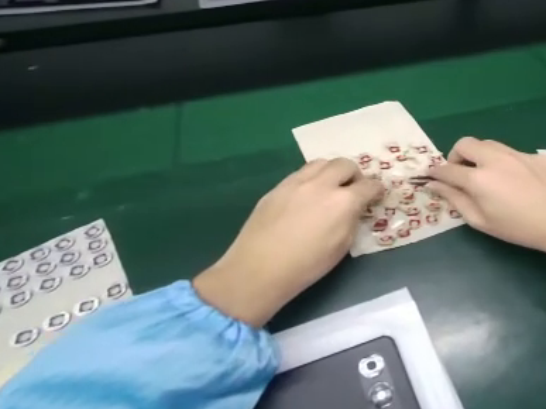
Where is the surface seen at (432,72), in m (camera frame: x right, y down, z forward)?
(0.179, -0.197, 0.493)

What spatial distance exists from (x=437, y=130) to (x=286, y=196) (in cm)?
19.3

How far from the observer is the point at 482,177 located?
0.317 metres

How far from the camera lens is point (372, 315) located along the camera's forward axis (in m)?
0.360

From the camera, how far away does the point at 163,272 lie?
0.438 metres

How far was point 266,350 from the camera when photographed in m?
0.311

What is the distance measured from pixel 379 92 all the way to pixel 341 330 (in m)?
0.305

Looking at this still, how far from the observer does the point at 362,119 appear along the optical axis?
1.537ft

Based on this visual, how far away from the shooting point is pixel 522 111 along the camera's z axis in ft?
1.397

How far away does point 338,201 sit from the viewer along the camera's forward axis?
334 millimetres

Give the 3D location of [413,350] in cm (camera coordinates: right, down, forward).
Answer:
(9.7, 12.7, 34.3)

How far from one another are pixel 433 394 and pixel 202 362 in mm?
149

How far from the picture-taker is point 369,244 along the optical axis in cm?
39.8

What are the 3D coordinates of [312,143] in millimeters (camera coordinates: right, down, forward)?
(36, -77, 469)

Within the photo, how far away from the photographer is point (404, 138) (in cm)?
43.9
